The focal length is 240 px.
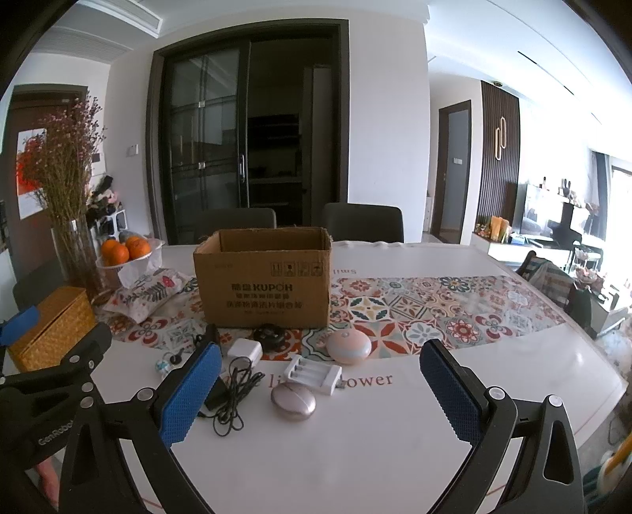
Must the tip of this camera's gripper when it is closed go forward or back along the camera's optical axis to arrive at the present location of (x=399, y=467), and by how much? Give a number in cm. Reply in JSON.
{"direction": "forward", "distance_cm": 7.1}

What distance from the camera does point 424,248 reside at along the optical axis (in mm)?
851

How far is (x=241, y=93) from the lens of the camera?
1.36 m

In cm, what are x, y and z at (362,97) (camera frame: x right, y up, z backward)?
(28.8, 118.1, -132.6)

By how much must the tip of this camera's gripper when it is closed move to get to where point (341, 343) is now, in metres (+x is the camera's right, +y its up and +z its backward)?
(0.032, -0.073, -0.234)

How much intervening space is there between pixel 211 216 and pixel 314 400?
89.0 cm

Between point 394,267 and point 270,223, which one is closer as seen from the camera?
point 394,267

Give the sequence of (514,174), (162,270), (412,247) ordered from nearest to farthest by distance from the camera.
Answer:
(162,270), (412,247), (514,174)

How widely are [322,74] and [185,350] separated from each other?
1.98 meters

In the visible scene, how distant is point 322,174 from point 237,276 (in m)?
1.59

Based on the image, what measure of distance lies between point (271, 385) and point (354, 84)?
1753 millimetres

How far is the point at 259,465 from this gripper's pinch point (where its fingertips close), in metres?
0.21

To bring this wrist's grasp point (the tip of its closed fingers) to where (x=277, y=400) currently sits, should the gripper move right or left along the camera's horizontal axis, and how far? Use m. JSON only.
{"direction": "left", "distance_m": 0.054}

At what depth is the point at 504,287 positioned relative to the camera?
1.889ft

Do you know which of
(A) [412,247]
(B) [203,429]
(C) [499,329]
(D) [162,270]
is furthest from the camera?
(A) [412,247]

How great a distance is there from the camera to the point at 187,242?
6.091ft

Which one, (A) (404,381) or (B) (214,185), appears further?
(B) (214,185)

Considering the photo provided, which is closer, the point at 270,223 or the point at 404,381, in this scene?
the point at 404,381

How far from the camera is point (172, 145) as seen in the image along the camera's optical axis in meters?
1.49

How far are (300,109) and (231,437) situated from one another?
80.50 inches

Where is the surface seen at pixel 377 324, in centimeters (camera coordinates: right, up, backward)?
(11.0, -10.0, -45.5)

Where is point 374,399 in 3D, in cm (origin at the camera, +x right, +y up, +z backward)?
(7.5, -17.5, -29.9)

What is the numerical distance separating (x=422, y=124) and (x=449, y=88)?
2.20m

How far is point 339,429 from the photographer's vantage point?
25.6 cm

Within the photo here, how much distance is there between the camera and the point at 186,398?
7.1cm

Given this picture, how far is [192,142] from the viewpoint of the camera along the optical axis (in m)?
1.50

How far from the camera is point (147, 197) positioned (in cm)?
155.3
